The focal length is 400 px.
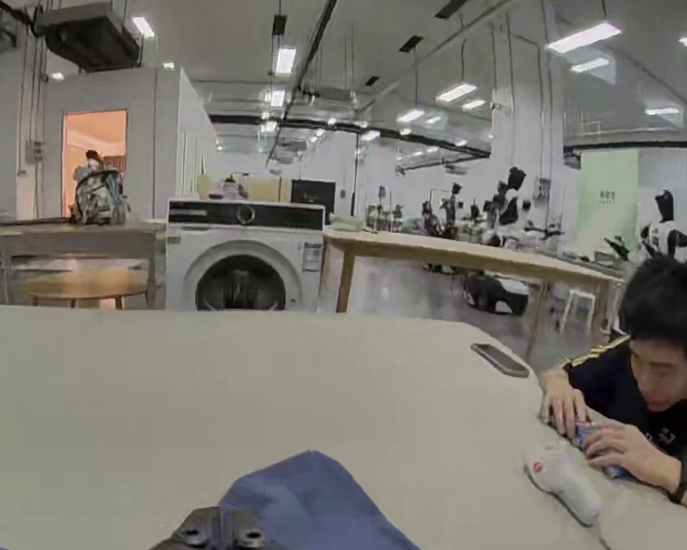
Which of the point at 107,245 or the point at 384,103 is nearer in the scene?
the point at 107,245

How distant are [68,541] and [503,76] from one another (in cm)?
769.5

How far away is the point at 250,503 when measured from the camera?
0.998 feet

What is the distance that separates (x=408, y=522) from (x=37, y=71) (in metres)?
7.343

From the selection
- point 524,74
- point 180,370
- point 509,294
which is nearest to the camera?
point 180,370

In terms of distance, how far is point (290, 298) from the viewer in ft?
5.019

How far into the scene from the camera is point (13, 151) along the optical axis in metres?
4.382

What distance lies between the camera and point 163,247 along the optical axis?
1.442m

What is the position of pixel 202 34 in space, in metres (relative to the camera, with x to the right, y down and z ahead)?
(-2.466, -5.048, 6.997)

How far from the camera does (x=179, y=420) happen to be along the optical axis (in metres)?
0.449

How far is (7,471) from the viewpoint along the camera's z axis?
26.8cm

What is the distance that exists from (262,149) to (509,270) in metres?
7.133

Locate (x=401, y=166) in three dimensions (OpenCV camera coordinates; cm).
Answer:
(125.8, -222.6, 821.4)

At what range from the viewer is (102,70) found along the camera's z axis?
17.301 ft

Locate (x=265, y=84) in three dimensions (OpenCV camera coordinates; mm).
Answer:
(-1389, -4047, 7815)

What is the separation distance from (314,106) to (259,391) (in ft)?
27.876

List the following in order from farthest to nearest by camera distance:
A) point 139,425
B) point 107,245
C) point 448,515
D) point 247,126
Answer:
1. point 247,126
2. point 107,245
3. point 139,425
4. point 448,515

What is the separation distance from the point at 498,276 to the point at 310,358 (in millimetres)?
4024

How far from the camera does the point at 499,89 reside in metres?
6.373

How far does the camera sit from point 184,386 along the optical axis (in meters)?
0.545

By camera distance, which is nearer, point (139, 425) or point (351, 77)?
point (139, 425)

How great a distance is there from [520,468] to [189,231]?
4.205ft

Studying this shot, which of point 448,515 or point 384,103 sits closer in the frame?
point 448,515
